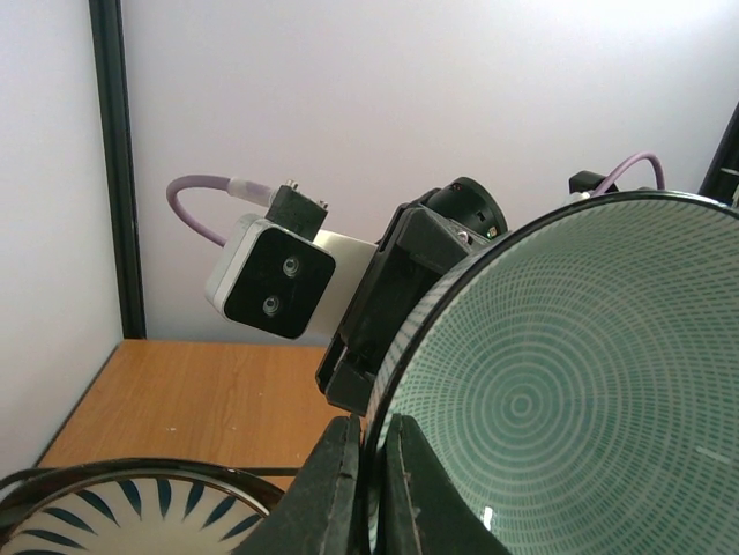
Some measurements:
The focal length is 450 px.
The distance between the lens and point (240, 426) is 61 centimeters.
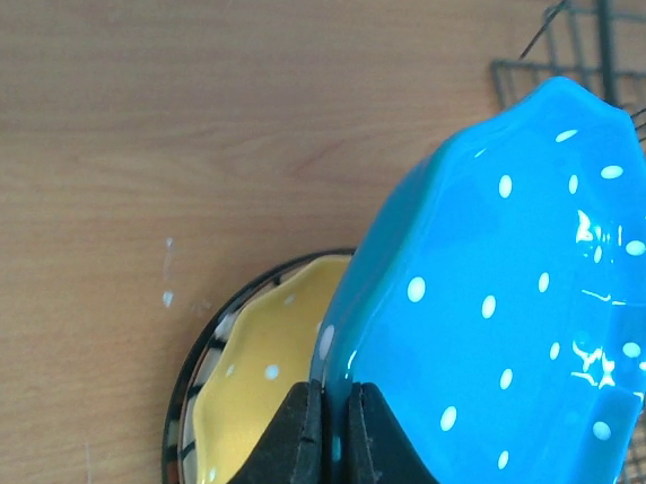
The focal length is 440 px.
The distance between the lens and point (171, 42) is 30 centimeters.
